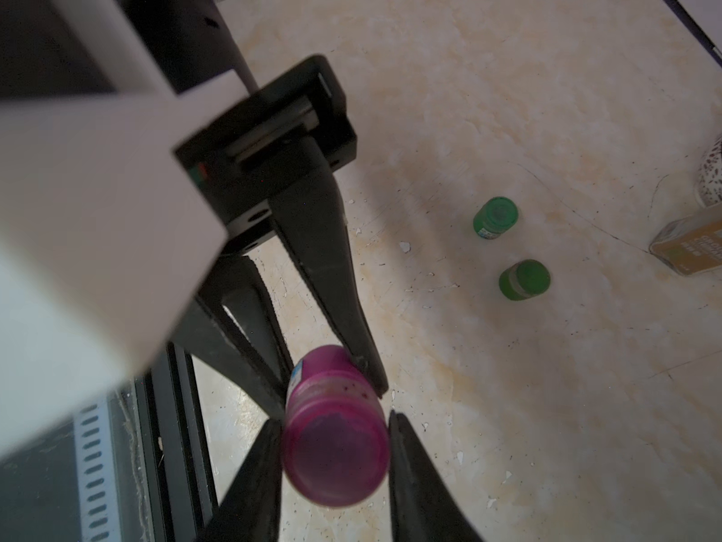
Depth estimate for point (392, 154), please. Give it in cm. Round it. Number only. 38
Which is nearer to us in this shot, point (554, 125) or point (500, 456)? point (500, 456)
Tell me by how much point (568, 147) is farther from the camera than point (241, 178). Give it in cm. Round it. Number only. 30
Can you measure point (241, 178) to point (554, 125), in cm? Round it. Number only. 43
